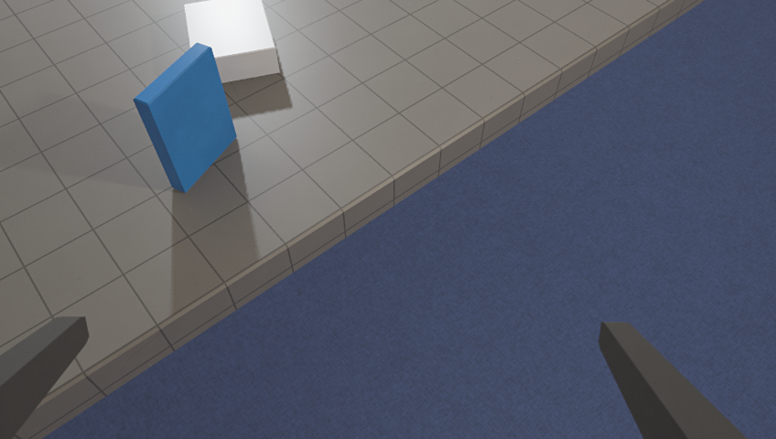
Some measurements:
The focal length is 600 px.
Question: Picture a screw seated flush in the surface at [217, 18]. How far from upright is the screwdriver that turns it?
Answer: 0°

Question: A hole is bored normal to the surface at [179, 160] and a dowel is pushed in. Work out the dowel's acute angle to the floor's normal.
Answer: 90°

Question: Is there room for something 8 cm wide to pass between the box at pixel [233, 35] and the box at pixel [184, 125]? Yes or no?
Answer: no

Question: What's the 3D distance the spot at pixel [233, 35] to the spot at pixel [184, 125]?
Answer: 11 cm

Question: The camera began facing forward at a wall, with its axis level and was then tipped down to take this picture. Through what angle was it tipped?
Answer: 53°

